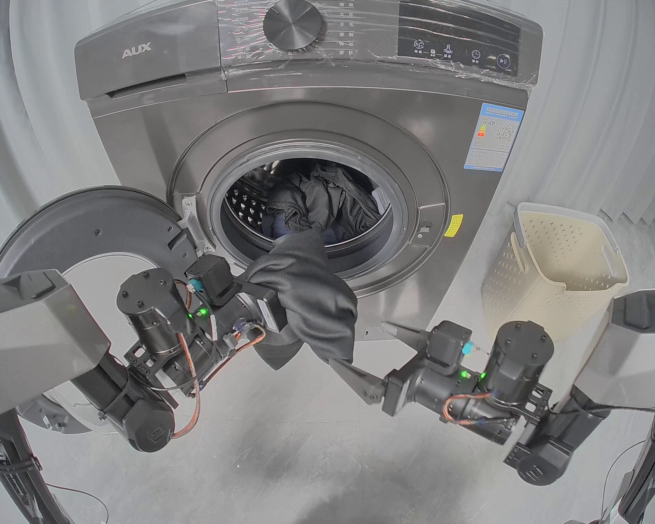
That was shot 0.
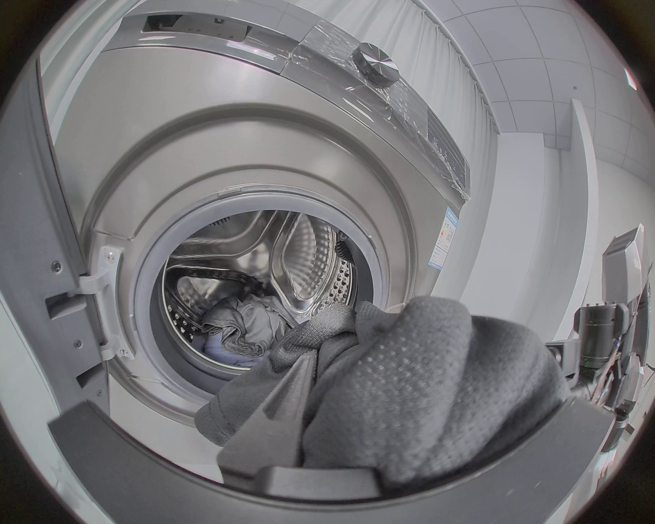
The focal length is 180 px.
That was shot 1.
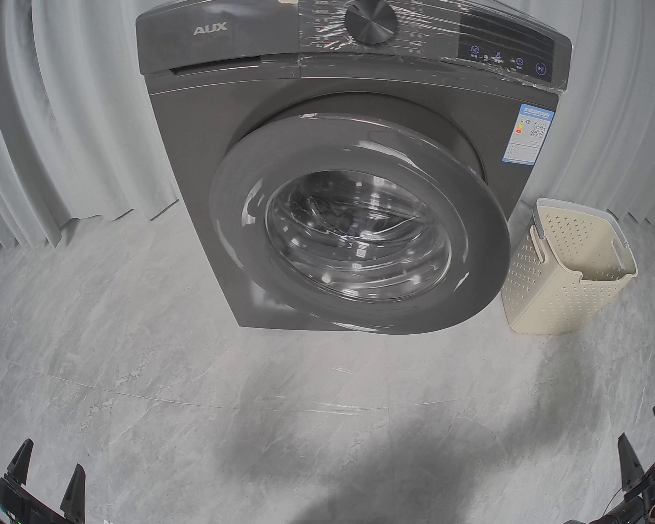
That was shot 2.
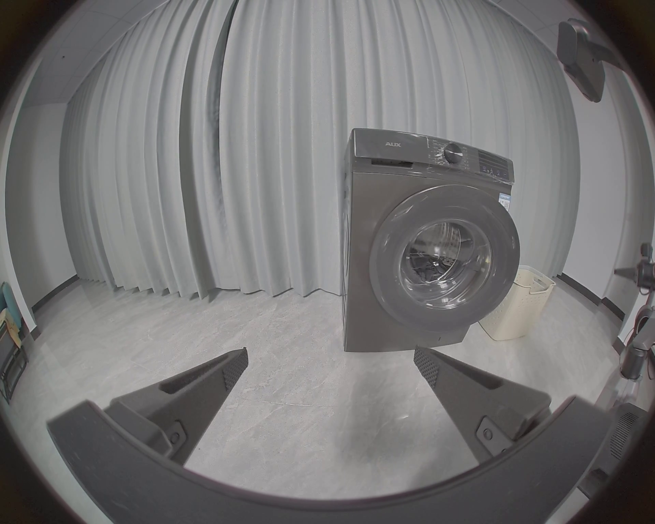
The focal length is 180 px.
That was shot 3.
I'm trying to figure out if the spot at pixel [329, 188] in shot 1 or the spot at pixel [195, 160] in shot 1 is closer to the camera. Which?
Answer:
the spot at pixel [195, 160] in shot 1
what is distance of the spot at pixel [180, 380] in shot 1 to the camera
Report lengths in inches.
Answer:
6.3 in
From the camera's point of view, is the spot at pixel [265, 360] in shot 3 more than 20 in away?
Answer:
yes
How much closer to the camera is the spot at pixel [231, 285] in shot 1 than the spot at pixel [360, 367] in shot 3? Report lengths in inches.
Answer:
8.8 in
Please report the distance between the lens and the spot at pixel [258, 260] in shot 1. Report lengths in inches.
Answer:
17.6 in
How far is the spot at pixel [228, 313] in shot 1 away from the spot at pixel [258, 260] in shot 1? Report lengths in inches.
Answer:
6.4 in
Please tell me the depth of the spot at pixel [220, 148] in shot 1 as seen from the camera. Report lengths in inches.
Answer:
4.7 in
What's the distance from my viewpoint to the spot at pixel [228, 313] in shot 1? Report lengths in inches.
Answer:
13.1 in
